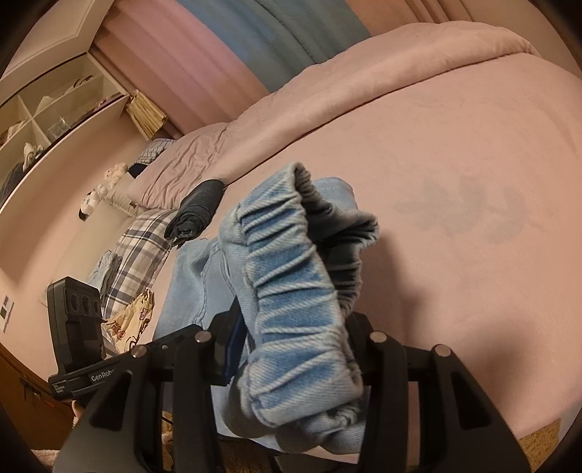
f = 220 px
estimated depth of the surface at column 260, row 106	1072mm
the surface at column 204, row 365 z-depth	65mm
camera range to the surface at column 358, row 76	459mm
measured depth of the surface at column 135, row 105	1165mm
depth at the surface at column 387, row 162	300mm
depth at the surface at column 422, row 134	284mm
